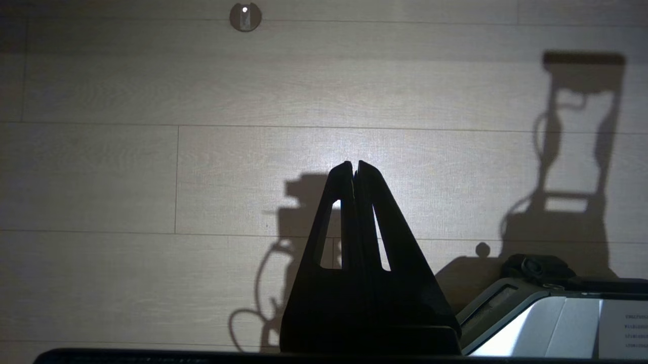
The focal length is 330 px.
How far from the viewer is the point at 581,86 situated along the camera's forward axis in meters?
0.585

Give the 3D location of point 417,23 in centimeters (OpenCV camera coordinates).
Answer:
(16.9, -29.8, 59.3)

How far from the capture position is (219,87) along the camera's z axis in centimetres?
59.8

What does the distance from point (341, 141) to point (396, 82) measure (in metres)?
0.146

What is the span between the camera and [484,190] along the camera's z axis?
0.583 m

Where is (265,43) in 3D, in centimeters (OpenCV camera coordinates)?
(-10.8, -26.3, 59.9)

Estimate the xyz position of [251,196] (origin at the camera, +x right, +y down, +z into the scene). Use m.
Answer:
(-0.131, 0.019, 0.590)

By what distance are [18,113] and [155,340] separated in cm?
49.4

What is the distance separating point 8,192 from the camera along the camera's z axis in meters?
0.605

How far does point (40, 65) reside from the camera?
607 mm

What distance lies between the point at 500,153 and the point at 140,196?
0.657 m

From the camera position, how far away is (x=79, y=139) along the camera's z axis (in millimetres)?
602

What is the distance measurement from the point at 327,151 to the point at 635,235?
22.31 inches

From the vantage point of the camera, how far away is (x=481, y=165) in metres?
0.584

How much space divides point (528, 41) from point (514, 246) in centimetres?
37.2

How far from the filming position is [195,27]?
60.3 centimetres

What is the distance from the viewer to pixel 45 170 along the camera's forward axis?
0.603 meters

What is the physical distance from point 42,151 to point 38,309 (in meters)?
0.291
